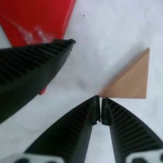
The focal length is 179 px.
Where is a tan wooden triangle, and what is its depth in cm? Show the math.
Pixel: (131, 81)
Edges: (122, 70), (146, 96)
Size in pixels = sqrt((146 - 122)^2 + (96 - 70)^2) = 35 px
Actual size: about 2.7 cm
Distance = focal length * actual size / size in pixels = 179 * 2.7 / 35 = 13.8 cm
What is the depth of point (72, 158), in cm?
8.1
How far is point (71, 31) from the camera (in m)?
0.13
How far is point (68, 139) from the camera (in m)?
0.09
